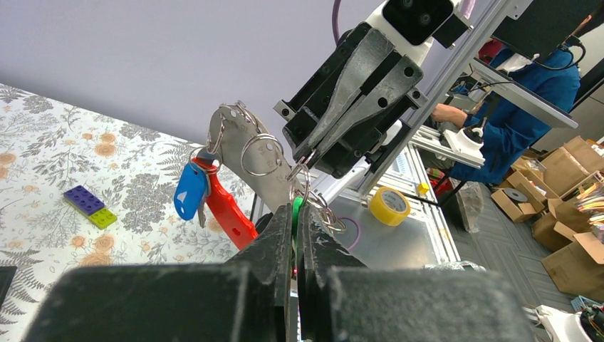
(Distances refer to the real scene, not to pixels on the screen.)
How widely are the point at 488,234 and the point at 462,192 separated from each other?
0.568m

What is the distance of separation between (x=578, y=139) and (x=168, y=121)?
4.023 meters

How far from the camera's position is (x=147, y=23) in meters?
0.623

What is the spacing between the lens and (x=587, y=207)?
261.3 cm

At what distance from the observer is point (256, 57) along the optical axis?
66.6 cm

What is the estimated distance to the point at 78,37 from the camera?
2.105 ft

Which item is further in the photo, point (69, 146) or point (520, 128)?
point (520, 128)

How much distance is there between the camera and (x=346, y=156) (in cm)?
23.7

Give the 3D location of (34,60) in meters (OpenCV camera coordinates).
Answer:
(-0.598, -0.253, 0.674)

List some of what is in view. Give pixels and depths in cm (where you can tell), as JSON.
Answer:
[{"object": "flat silvery metal plate", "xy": [249, 154], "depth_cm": 16.8}, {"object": "blue-headed key", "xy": [190, 192]}, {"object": "keyring", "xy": [322, 208]}, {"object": "red strap", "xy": [231, 212]}]

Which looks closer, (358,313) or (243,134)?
(358,313)

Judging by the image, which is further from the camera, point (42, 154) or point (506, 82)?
point (506, 82)

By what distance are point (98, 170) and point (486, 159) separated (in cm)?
141.7

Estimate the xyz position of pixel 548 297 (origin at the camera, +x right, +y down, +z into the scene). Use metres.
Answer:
(1.823, 0.915, 2.250)

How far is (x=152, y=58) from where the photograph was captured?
670 millimetres

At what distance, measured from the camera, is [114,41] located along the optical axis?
64.7 centimetres

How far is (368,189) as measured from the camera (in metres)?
0.881

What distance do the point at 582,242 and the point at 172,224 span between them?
2.862m
